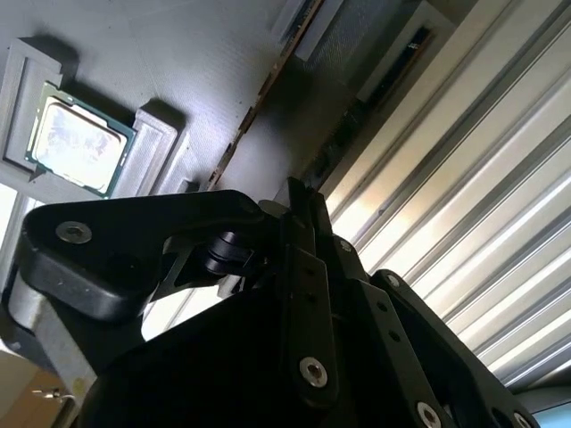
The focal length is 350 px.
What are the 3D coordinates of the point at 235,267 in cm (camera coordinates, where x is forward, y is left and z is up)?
(11.1, 1.6, -1.7)

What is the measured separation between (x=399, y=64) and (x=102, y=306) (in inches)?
4.62

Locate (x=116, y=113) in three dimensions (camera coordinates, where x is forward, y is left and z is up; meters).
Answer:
(0.146, 0.070, 0.042)

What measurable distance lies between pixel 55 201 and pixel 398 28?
16.8 cm

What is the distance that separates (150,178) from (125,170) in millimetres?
11

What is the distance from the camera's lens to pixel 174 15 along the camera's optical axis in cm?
12.9

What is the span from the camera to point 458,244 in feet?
0.621

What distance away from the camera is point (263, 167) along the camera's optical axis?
15.6cm

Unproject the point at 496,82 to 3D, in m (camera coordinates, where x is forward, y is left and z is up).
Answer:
(0.149, -0.090, 0.056)

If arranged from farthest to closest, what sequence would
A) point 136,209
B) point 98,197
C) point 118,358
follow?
point 98,197 → point 136,209 → point 118,358

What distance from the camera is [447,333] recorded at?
0.316 ft

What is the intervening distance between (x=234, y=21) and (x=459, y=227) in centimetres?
14.6

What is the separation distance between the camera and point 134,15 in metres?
0.129

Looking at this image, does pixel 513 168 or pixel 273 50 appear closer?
pixel 273 50

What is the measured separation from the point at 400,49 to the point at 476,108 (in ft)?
0.185

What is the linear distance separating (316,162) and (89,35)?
0.334 feet

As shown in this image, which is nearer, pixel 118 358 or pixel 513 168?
pixel 118 358

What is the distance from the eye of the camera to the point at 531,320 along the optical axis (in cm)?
21.6

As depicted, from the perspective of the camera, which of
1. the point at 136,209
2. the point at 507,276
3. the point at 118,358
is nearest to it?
the point at 118,358

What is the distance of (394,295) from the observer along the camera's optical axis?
10.5cm

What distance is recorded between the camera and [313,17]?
12.0 centimetres

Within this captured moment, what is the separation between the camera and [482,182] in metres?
0.171

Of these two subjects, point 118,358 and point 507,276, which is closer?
point 118,358
